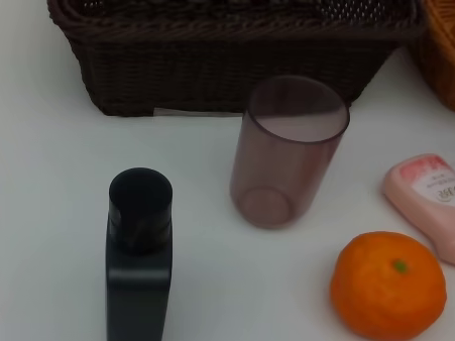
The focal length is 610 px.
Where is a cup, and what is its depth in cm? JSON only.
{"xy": [286, 151], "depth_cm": 38.8}
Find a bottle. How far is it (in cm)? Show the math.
Location: (137, 266)
Endpoints: (105, 266), (172, 266)
Size in the image = 172 - 105 = 67 px
Physical size ≈ 3.3 cm
Distance from the camera = focal length · physical size / size in the image = 610 · 3.3 / 67 = 30.0 cm
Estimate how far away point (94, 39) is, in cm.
44.0
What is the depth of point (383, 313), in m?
0.387
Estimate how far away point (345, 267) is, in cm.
40.4
